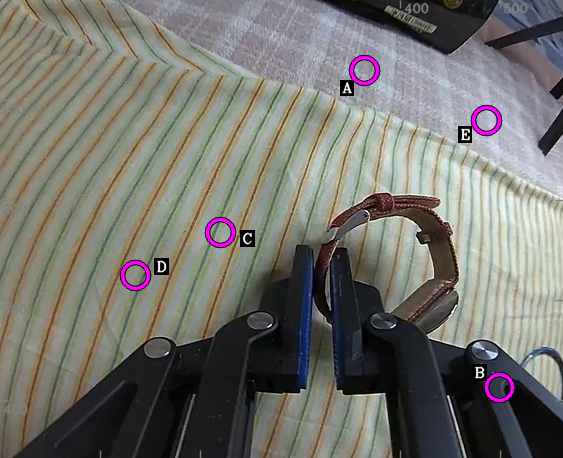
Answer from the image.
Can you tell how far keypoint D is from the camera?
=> 114 mm
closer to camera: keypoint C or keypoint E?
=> Keypoint C
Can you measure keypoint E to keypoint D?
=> 249 mm
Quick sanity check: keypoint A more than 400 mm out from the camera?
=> No
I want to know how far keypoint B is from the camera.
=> 52 mm
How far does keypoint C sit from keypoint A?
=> 134 mm
